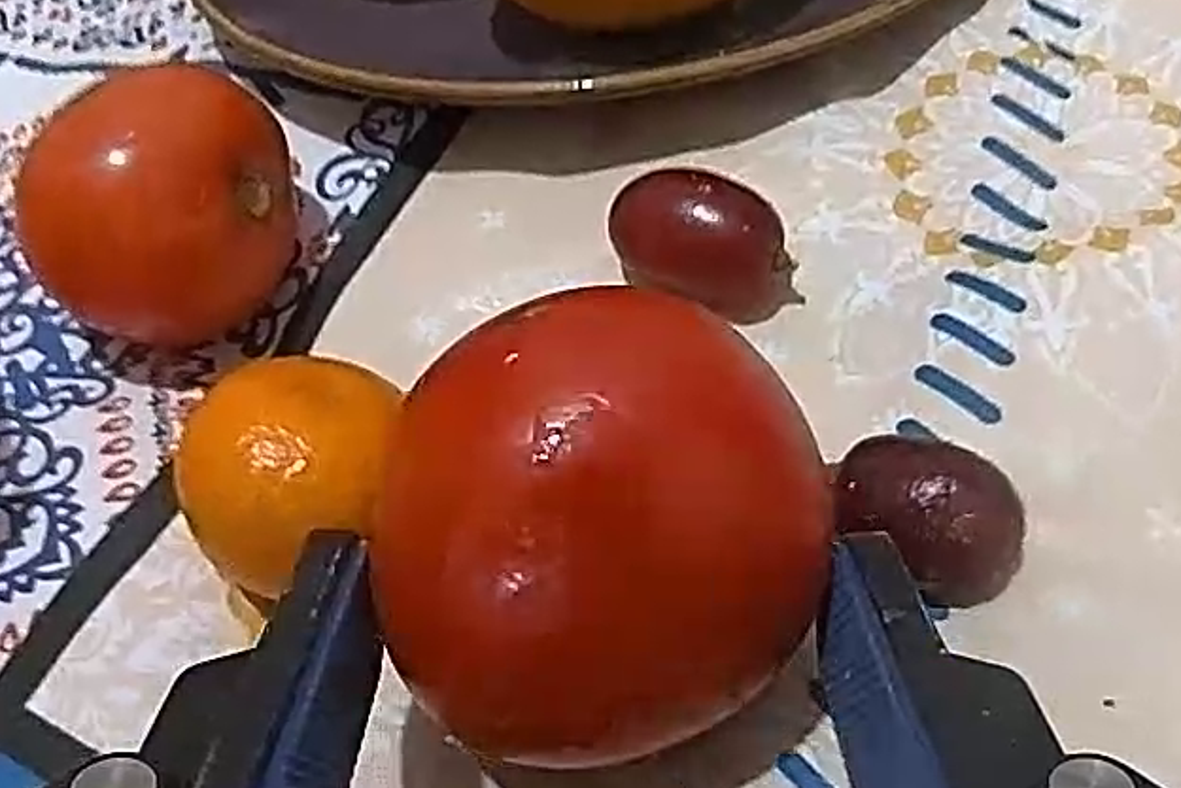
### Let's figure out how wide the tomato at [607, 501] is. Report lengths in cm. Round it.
about 5 centimetres

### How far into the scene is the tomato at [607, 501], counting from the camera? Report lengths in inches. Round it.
about 4 inches

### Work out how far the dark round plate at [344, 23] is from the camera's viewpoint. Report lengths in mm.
about 235 millimetres

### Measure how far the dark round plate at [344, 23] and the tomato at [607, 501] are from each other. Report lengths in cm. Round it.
about 16 centimetres

